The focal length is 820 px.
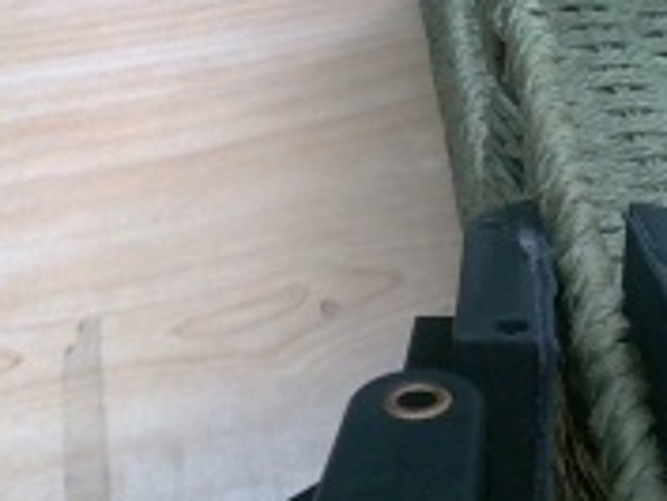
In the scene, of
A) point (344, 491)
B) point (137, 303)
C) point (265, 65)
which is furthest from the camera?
point (265, 65)

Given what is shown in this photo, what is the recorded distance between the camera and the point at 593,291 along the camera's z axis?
93mm

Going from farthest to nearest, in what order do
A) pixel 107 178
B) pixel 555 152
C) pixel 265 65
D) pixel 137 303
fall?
pixel 265 65, pixel 107 178, pixel 137 303, pixel 555 152

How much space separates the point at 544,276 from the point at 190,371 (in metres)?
0.142

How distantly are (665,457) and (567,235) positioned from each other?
0.032m

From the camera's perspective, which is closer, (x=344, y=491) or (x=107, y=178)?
(x=344, y=491)

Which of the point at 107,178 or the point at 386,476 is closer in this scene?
the point at 386,476

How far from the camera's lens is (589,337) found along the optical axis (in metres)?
0.089

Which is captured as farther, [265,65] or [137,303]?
[265,65]

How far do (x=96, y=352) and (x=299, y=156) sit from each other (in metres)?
0.081

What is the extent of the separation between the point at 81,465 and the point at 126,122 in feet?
0.381

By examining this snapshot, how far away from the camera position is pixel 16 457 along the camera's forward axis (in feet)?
0.695

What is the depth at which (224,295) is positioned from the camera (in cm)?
23.2

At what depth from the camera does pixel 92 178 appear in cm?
26.5

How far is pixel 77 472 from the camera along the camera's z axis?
8.15 inches

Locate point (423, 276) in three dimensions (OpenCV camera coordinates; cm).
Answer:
(2.5, 0.7, 22.6)

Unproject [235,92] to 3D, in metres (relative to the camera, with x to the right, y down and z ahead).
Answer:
(-0.031, -0.052, 0.282)

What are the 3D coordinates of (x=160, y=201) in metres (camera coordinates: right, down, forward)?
(-0.049, -0.014, 0.256)

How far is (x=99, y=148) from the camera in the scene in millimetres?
274

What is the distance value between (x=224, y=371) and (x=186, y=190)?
0.065m

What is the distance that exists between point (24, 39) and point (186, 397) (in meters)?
0.163

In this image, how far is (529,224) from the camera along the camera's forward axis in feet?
0.356

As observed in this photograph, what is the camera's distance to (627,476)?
7.8cm
